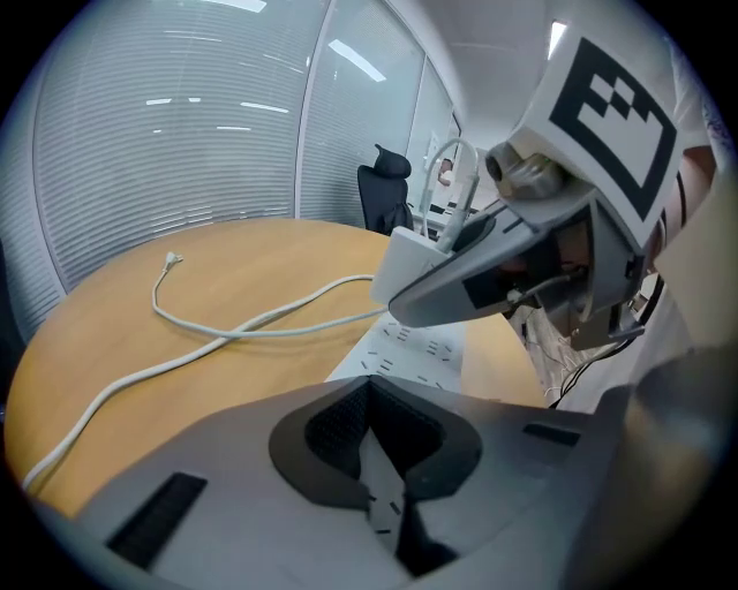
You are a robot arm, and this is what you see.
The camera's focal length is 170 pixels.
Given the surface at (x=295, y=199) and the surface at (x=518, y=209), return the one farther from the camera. surface at (x=295, y=199)
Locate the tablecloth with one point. Not in the image.
